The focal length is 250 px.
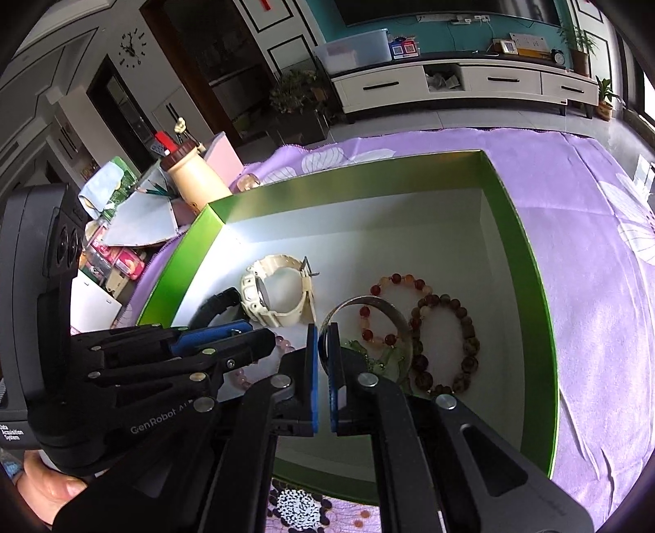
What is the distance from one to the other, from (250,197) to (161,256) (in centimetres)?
27.1

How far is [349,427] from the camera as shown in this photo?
6.5 cm

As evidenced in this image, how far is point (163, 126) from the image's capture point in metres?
2.126

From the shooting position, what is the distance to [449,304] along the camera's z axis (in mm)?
159

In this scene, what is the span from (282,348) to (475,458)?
0.540 feet

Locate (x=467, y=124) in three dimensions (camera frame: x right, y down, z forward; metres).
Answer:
(0.829, -0.818, 1.107)

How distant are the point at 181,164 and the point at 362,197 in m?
0.263

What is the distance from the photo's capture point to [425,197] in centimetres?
19.0

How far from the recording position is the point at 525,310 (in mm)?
94

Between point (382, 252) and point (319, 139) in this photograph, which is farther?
point (319, 139)

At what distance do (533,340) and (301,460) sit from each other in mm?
152

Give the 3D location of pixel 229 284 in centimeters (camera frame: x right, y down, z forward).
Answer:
(-10.3, 1.9, 26.5)

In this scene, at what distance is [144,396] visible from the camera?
0.065 meters

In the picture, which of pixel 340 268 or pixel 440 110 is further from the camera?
pixel 440 110

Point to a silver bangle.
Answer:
(371, 304)

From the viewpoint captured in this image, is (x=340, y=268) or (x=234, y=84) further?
(x=234, y=84)

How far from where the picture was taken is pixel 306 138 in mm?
1554

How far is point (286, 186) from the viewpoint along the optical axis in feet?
0.711
